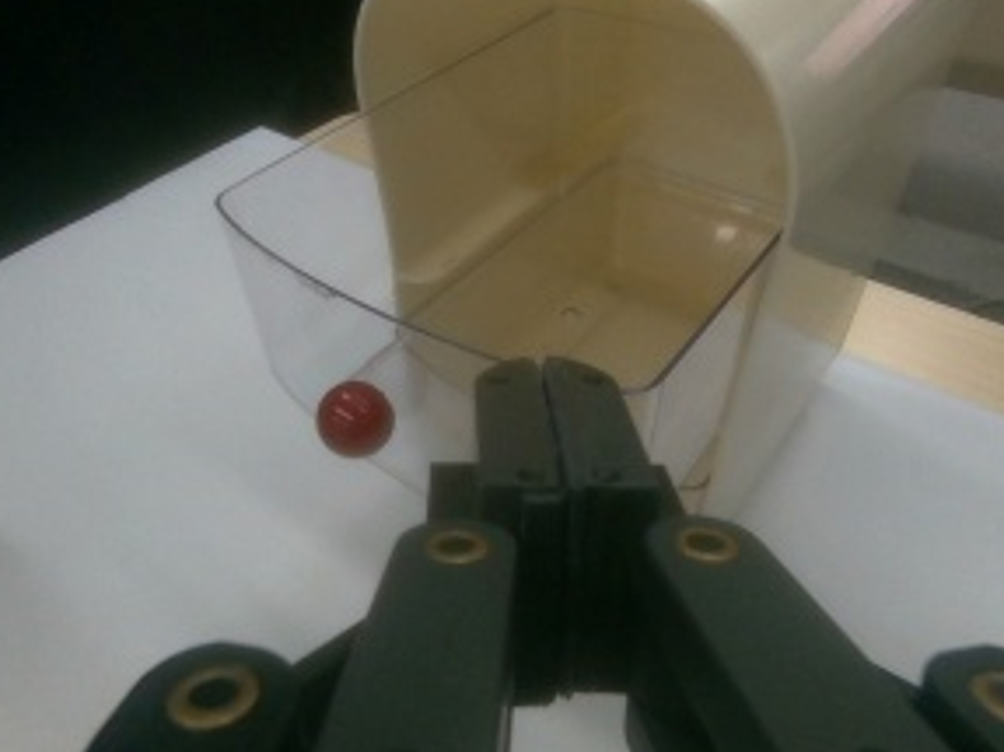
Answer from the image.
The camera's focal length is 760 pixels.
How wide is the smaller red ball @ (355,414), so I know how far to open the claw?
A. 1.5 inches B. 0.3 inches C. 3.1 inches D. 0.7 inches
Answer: D
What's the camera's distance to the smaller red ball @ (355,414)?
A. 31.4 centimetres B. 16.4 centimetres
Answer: B
